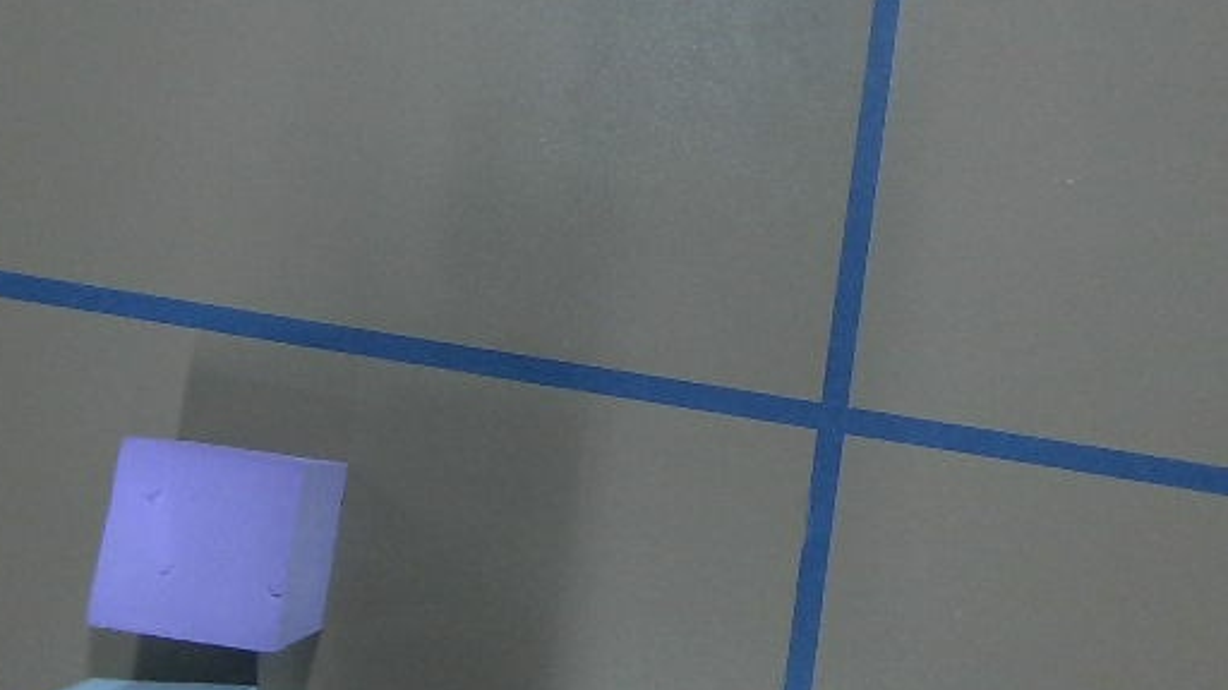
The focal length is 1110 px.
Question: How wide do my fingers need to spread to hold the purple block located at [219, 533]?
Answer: 7.7 cm

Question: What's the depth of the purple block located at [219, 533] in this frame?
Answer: 35.3 cm

